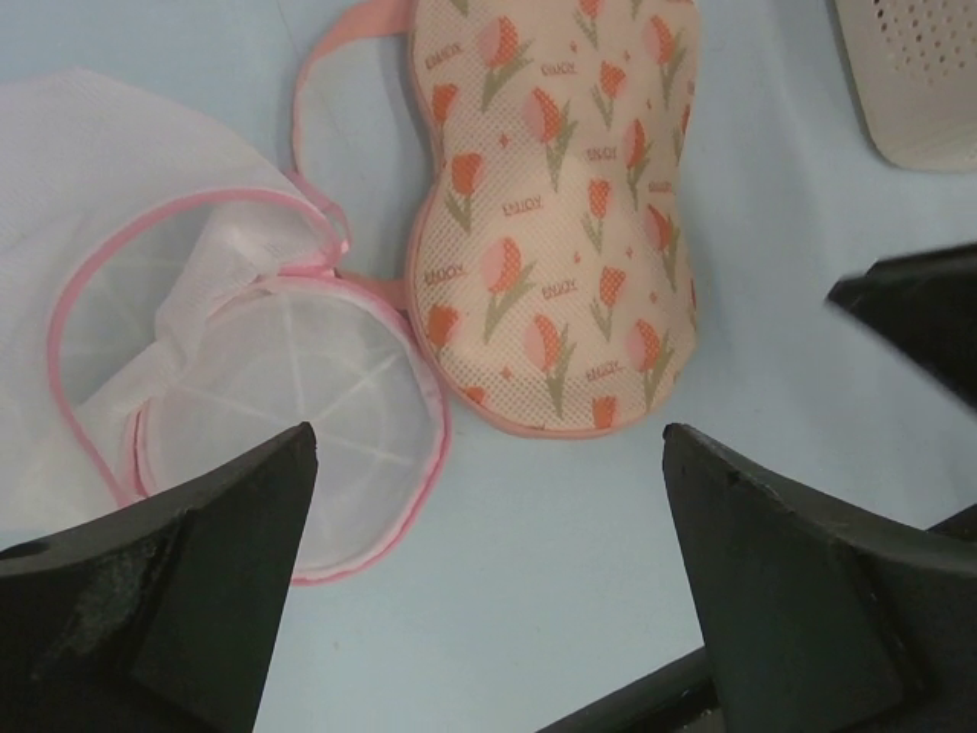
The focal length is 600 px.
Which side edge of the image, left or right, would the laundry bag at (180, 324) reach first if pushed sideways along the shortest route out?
left
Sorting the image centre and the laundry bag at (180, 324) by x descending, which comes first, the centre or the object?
the centre
